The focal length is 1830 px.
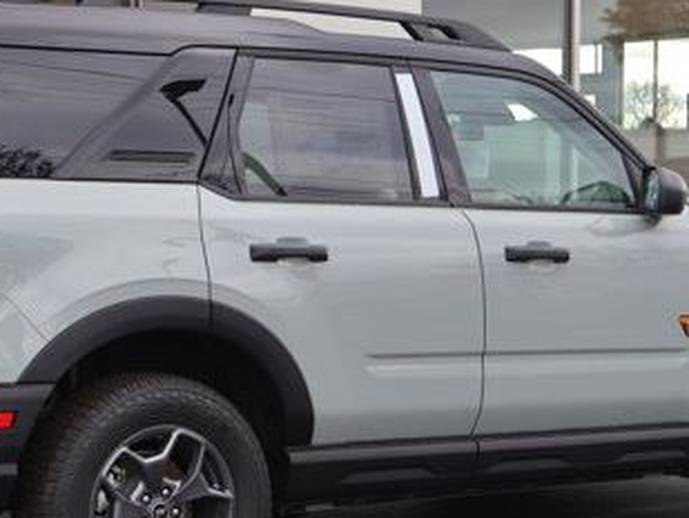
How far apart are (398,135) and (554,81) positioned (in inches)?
32.4

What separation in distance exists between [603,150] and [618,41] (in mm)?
7838

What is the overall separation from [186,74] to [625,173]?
1.87 metres

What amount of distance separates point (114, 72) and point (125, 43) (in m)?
0.11

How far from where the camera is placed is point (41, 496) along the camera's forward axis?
17.7 feet

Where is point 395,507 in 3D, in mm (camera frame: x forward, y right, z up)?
(8268, 232, -1124)

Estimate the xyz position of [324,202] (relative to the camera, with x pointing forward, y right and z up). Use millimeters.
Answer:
(6064, -67, 188)

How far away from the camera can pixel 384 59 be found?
6.41 metres

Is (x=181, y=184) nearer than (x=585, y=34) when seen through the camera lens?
Yes

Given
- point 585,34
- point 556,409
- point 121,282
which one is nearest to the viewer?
point 121,282

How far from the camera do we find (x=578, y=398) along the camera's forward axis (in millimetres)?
6577

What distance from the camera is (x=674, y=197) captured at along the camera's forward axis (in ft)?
22.2

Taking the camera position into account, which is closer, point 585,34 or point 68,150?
point 68,150

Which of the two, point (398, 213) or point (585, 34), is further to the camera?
point (585, 34)

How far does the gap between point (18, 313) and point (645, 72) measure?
1013 cm

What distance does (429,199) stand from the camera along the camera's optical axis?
20.7ft

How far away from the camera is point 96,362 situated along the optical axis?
18.8 feet

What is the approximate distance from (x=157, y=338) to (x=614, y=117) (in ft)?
30.7

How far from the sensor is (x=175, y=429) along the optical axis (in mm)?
5629

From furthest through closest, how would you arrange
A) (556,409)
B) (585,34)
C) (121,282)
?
1. (585,34)
2. (556,409)
3. (121,282)

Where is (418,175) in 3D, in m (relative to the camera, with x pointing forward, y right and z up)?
(6.32, 0.25, 0.29)

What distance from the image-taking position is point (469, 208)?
638 centimetres

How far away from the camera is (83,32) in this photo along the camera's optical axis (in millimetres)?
5747
